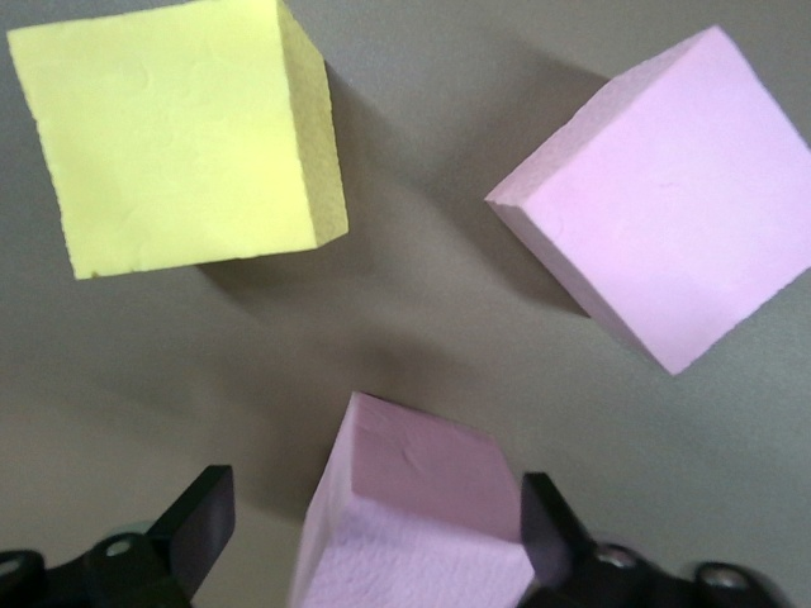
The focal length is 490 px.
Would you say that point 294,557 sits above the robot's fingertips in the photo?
No.
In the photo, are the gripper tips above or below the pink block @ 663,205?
The gripper tips appear below the pink block @ 663,205 in the photo.
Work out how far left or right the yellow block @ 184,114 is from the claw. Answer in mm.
43 millimeters left, approximately.
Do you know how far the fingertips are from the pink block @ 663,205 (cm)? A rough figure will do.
12 centimeters from the fingertips.
